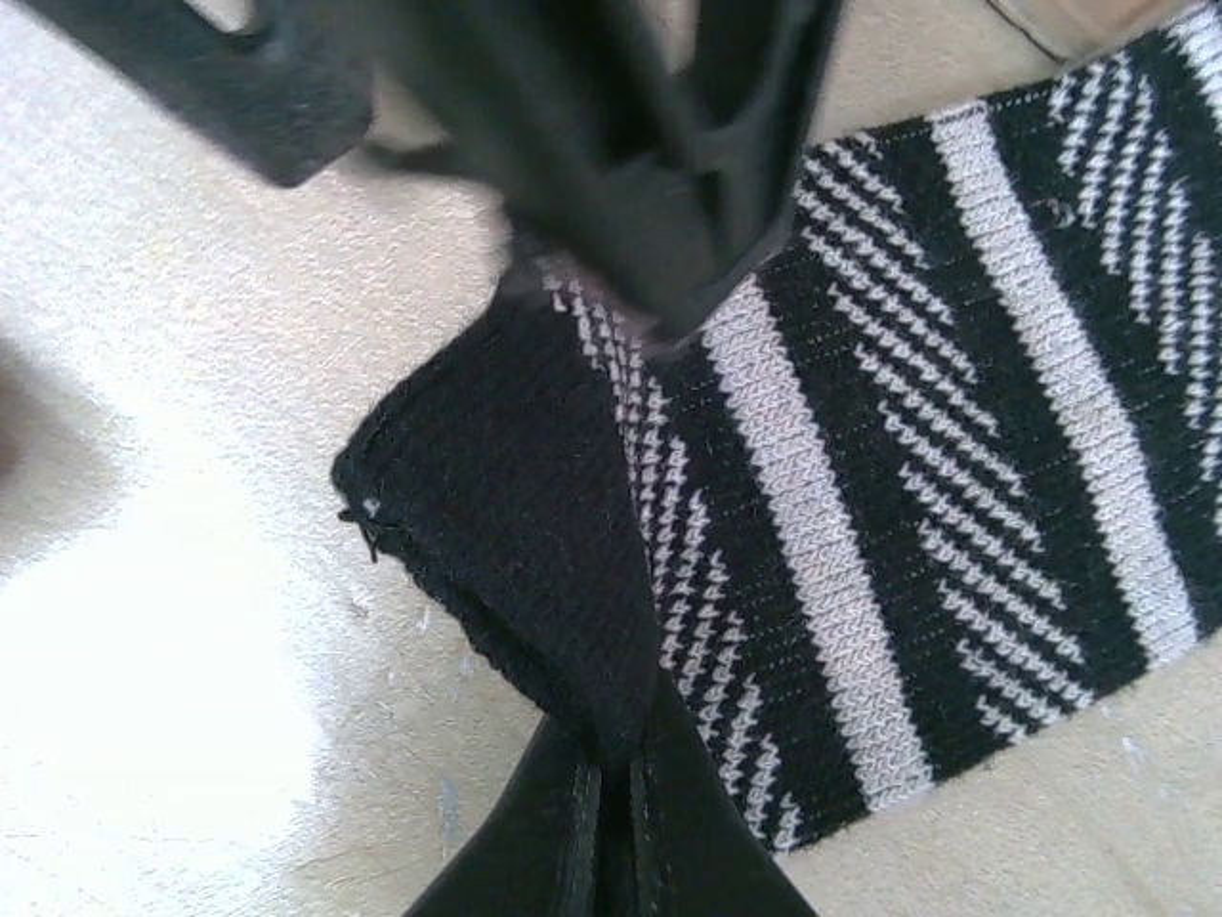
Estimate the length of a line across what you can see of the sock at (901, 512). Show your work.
Actual size ≈ 7.8 cm
Edges: (781, 254), (1009, 744)
Apparent size = √((1009 - 781)² + (744 - 254)²) = 540 px
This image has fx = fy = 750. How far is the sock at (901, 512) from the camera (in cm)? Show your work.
Distance from the camera = focal length × actual size / apparent size = 750 × 7.8 / 540 = 10.8 cm
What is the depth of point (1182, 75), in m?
0.110
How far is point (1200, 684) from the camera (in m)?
0.115
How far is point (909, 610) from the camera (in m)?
0.104
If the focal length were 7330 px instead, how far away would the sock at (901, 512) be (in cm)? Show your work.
Distance from the camera = focal length × actual size / apparent size = 7330 × 7.8 / 540 = 105.9 cm
